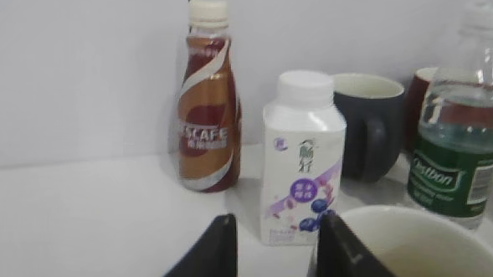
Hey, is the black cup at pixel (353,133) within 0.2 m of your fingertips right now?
No.
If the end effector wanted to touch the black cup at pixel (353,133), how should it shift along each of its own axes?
Right 0.072 m; down 0.056 m; forward 0.244 m.
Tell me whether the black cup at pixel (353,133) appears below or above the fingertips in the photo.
Above.
